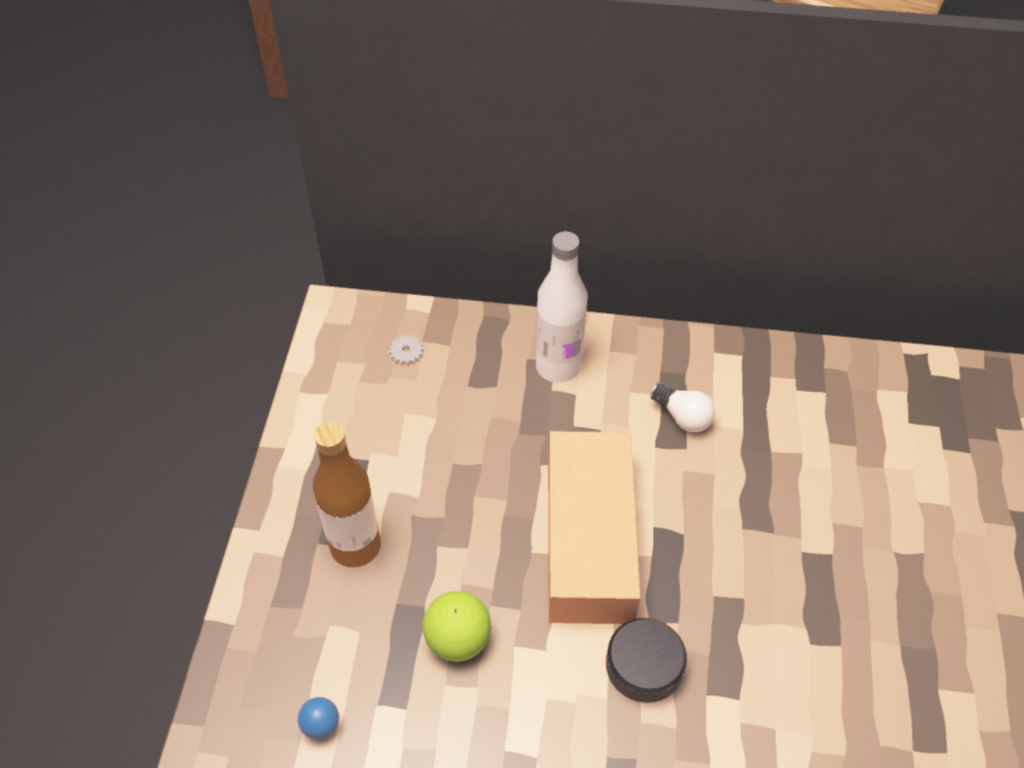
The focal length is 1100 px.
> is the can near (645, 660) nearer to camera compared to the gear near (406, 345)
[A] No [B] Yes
[B]
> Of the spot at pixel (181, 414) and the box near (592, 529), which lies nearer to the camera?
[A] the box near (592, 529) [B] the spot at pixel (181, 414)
[A]
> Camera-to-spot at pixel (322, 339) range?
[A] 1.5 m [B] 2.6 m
[A]
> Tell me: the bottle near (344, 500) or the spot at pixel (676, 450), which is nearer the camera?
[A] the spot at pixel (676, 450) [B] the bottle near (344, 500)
[B]
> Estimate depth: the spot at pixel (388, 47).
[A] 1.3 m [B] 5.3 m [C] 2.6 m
[A]
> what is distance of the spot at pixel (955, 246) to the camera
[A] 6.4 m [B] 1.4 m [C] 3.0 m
[B]
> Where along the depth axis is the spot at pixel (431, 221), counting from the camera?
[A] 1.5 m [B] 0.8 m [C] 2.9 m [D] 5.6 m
[A]
